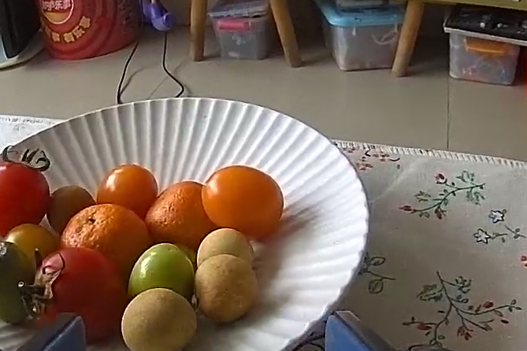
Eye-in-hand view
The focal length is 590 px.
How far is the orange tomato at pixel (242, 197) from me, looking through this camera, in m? 0.256m.
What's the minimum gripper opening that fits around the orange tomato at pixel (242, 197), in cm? 3.7cm.
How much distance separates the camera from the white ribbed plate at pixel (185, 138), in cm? 33.2cm.
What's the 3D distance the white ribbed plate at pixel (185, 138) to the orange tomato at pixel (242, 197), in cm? 8.7cm.
